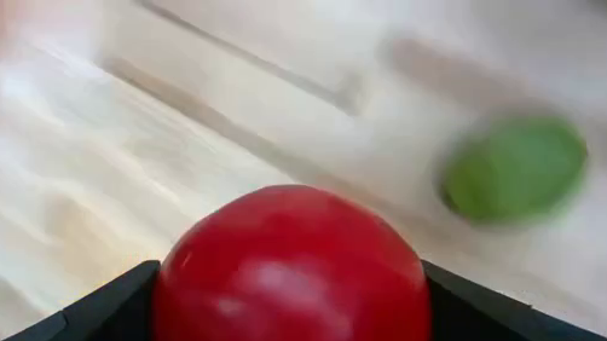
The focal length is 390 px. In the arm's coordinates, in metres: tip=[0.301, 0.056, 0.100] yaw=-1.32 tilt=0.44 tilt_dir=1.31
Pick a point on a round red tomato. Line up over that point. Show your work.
Round red tomato: pixel (288, 308)
Where the gripper would land: (292, 281)
Gap right in the image ≈ 0.010 m
Gap up in the image ≈ 0.006 m (measured parallel to the ground, though from here the point appears below the landing spot)
Image right, in the arm's axes = (cos(yaw), sin(yaw)) = (cos(-1.32), sin(-1.32)) = (0.248, -0.969)
Image up, in the arm's axes = (-sin(yaw), cos(yaw)) = (0.969, 0.248)
Move = gap right × image right + gap up × image up = 0.010 × (0.248, -0.969) + 0.006 × (0.969, 0.248) = (0.008, -0.008) m
New position = tip + move = (0.301, 0.056) + (0.008, -0.008) = (0.309, 0.048) m
Length of the move = √(0.008² + (-0.008)²) = 0.011 m
Already lined up (within 0.02 m)? 0.011 < 0.02, so yes
